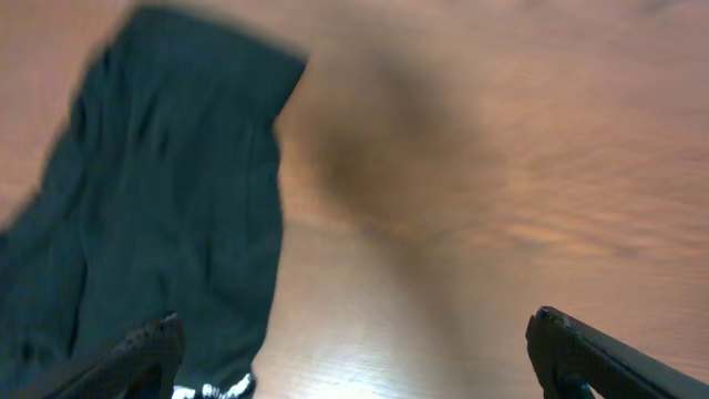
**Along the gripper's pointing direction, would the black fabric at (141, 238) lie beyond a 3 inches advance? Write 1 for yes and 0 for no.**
1

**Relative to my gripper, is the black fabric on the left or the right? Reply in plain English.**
Left for the black fabric.

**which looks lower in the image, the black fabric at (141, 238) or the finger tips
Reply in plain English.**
The finger tips are lower in the image.

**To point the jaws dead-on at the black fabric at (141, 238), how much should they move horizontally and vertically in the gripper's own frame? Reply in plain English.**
It's 7.9 inches left and 4.2 inches down in the gripper's frame.

